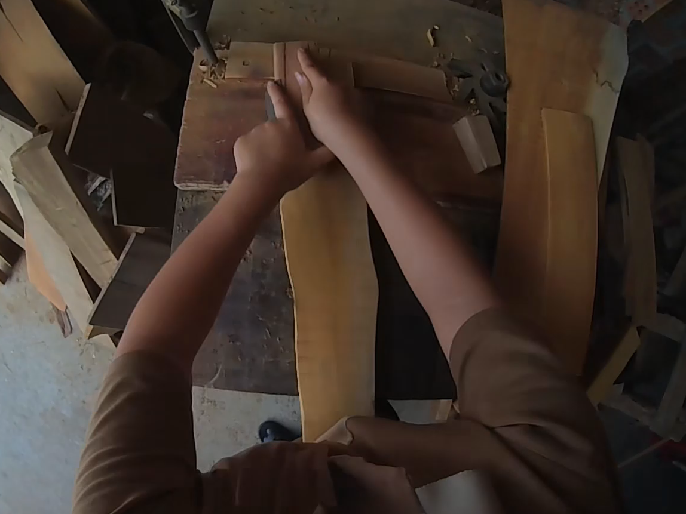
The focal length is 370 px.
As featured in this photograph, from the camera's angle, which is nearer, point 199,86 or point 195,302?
point 195,302

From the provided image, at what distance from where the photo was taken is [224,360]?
0.461 metres

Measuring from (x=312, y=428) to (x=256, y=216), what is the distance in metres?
0.304

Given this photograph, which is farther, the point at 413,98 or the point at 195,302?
the point at 413,98

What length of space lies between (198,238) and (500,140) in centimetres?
43.4

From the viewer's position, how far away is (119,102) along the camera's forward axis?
2.240 ft

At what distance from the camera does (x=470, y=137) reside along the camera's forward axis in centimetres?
48.4

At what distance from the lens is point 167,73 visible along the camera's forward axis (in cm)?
77.6

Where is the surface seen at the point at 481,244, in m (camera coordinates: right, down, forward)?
(0.197, -0.019, 0.495)

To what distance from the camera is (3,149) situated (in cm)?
55.9

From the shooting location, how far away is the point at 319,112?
1.229 ft

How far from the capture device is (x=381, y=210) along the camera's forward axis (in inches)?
14.59

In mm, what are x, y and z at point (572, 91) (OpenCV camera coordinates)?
(372, -259, 453)

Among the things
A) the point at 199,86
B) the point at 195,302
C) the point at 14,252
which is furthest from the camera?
the point at 14,252

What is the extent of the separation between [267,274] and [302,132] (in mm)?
190

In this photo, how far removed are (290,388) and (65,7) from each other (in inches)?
33.67

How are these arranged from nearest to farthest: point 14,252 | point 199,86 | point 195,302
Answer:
point 195,302, point 199,86, point 14,252

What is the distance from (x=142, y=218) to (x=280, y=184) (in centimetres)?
54.9

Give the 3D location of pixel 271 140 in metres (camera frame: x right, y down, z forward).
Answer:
(-0.073, -0.124, 0.370)

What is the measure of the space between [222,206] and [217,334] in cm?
20.4

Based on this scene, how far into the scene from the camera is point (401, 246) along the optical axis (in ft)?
1.207

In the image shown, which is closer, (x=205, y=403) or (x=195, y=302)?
(x=195, y=302)

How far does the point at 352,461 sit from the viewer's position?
0.224 m
